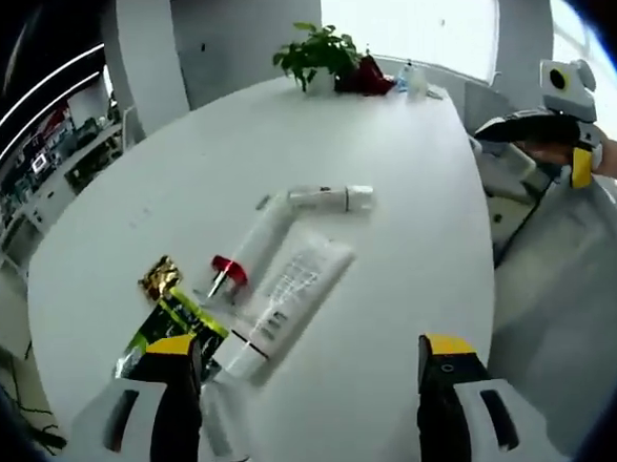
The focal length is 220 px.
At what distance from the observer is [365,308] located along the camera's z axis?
0.720 ft

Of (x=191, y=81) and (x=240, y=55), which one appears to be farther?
(x=191, y=81)

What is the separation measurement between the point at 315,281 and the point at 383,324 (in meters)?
0.09

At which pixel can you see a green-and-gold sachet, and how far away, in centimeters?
[169,319], 21.4 centimeters

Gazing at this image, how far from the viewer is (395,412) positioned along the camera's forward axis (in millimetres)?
142

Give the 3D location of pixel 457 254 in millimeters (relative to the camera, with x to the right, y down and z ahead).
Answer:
(203, 31, 253)

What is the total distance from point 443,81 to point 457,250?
2150mm

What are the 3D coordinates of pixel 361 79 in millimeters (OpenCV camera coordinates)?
(233, -683, 811)

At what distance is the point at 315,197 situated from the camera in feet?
1.00

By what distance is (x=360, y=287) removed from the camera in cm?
23.7

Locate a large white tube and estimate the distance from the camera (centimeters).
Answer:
[285,306], 20.0 centimeters

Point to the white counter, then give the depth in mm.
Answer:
(411, 185), 358 mm

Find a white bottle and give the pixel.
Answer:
[329, 197]

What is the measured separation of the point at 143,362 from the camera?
0.203 ft

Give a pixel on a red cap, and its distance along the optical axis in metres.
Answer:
(229, 269), 0.221 metres

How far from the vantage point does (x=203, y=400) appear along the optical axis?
155 millimetres

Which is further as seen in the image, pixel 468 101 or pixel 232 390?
pixel 468 101

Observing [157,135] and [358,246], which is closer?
[358,246]

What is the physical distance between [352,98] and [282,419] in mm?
969

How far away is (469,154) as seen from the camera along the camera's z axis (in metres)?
0.45

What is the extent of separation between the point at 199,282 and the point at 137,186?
423 millimetres

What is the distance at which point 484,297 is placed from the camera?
8.09 inches
